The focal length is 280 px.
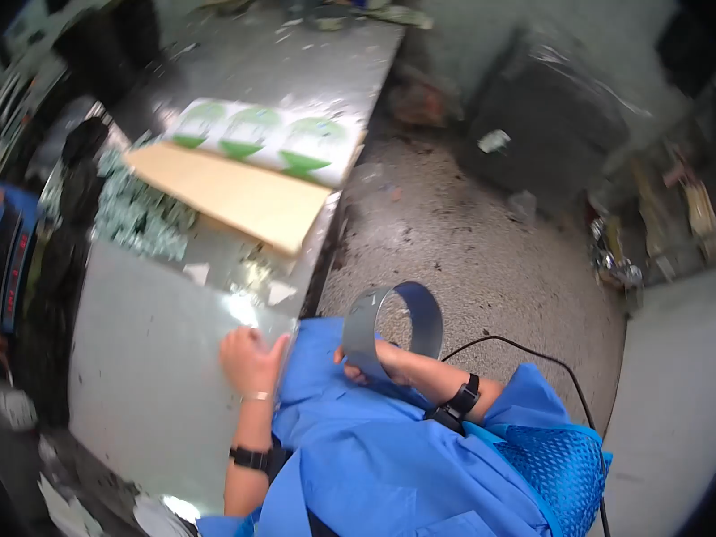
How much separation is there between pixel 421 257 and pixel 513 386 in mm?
989

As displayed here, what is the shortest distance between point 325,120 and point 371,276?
2.502 feet

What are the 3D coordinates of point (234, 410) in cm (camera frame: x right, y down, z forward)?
(-23.0, 26.8, 42.7)

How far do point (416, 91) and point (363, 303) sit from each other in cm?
133.6

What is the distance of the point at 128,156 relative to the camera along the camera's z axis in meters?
0.503

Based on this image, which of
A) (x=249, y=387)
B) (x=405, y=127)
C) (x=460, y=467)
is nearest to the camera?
(x=460, y=467)

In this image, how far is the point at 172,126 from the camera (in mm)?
538

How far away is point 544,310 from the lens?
128.1 centimetres

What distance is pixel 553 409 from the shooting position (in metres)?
0.200

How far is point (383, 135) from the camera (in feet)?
4.490

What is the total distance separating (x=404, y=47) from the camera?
1.152 m

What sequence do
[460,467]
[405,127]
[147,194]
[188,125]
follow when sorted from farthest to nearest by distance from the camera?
[405,127], [188,125], [147,194], [460,467]

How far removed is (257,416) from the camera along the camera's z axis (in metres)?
0.362

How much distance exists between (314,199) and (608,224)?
6.899ft

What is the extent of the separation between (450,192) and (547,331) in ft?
3.161

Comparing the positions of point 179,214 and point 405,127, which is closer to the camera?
point 179,214

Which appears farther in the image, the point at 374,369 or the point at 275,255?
the point at 275,255

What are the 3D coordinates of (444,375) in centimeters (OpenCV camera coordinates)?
(12.6, 15.6, 36.4)

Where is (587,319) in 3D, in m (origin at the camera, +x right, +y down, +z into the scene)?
(1.523, 0.342, 1.317)

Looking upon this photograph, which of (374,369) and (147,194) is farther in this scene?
(147,194)

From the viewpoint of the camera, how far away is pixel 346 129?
0.571 metres

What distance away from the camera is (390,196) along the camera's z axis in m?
1.285

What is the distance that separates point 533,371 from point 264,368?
39.9 cm
